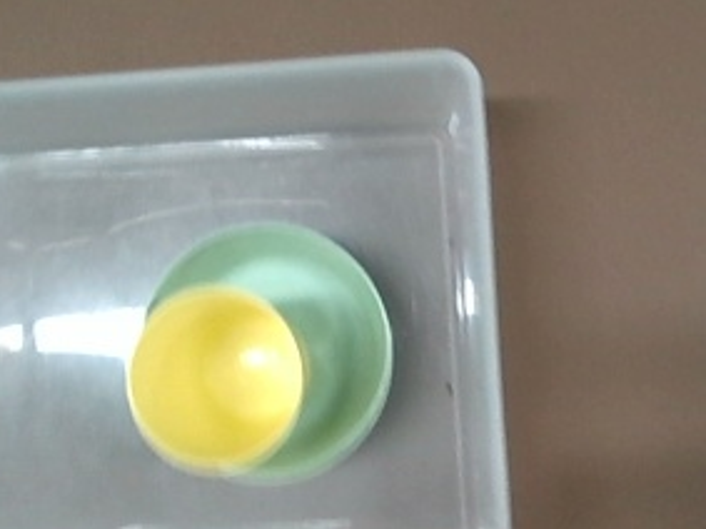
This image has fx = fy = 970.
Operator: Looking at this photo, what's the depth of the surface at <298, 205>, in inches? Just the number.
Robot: 19.9
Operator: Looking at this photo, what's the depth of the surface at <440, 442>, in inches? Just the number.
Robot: 19.4
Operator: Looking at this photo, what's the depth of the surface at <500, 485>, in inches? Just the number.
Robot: 15.3
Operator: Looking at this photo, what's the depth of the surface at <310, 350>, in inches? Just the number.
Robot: 15.9
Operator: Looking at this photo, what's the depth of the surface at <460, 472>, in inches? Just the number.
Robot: 19.3
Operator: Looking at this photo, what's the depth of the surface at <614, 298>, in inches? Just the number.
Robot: 19.2
